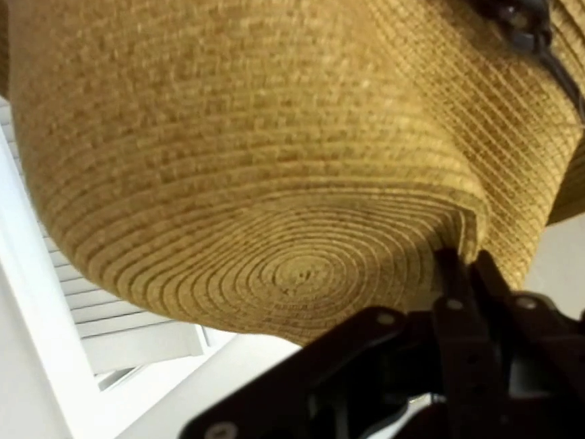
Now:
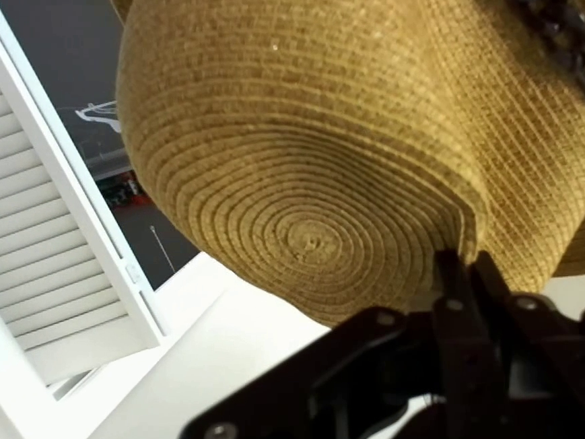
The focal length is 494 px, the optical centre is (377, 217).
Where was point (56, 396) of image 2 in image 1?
[101, 386]
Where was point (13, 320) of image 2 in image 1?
[76, 308]
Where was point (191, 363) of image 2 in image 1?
[226, 376]
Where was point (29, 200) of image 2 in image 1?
hidden
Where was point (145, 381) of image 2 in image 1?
[181, 386]
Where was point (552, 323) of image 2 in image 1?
on the gripper
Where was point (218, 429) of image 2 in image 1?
on the gripper
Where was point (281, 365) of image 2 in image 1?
on the gripper
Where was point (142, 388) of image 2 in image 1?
[177, 392]
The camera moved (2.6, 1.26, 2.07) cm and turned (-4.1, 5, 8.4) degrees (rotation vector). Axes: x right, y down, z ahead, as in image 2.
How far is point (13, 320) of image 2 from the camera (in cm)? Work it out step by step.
Match in image 1: (76, 308)
Lens distortion: small
With the camera's turn undone = (76, 308) rotated by (4.1, -5, -8.4) degrees = (34, 324)
Parallax in x = 34 - 13 = 21 px
Pixels from centre = 34 - 377 = -343 px
Depth = (focal length * move right - pixels from centre * move ahead) / parallax = (494 * 2.6 - (-343) * 2.07) / 21 = (1284.4 - (-710.01)) / 21 = 1994.41 / 21 = 95.0 cm
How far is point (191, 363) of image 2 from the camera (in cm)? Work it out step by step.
Match in image 1: (226, 376)
Lens distortion: small
With the camera's turn undone = (226, 376) rotated by (4.1, -5, -8.4) degrees = (204, 365)
Parallax in x = 204 - 191 = 13 px
Pixels from centre = 204 - 377 = -173 px
Depth = (focal length * move right - pixels from centre * move ahead) / parallax = (494 * 2.6 - (-173) * 2.07) / 13 = (1284.4 - (-358.11)) / 13 = 1642.51 / 13 = 126.3 cm
